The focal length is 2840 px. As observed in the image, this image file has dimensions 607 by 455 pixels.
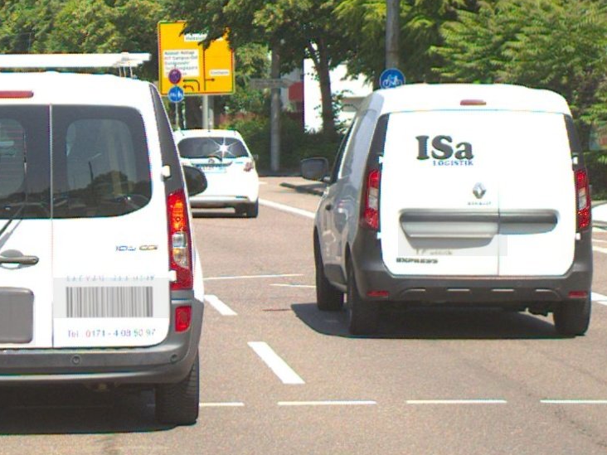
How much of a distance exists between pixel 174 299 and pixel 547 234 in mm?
6435

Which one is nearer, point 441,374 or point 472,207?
point 441,374

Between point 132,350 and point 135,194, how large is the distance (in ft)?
2.77

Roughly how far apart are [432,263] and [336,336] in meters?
0.99

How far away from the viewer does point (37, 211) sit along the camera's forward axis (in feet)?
42.9

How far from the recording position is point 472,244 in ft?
62.8

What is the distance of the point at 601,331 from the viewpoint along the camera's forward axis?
19.9m

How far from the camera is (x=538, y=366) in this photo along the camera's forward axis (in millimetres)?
17635

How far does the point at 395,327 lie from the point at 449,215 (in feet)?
3.09

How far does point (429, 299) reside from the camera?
1933 centimetres

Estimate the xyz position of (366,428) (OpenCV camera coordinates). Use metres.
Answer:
(0.31, 0.97, 13.94)

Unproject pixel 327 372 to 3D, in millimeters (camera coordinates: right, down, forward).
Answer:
(146, 863, 17151)

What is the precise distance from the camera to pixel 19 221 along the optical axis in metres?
13.2

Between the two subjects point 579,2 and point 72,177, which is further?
point 579,2

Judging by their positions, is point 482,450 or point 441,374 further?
point 441,374

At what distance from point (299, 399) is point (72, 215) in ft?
9.30

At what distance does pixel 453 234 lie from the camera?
19.3m

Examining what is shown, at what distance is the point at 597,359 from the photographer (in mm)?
18245

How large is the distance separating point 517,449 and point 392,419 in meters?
1.33

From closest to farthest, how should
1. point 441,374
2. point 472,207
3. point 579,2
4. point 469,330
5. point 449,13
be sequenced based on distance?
1. point 441,374
2. point 472,207
3. point 469,330
4. point 579,2
5. point 449,13

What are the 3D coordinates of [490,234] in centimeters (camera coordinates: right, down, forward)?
(126, 5, 1928)

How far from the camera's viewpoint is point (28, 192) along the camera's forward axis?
49.7 ft

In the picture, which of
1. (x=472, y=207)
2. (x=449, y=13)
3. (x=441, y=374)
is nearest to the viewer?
(x=441, y=374)
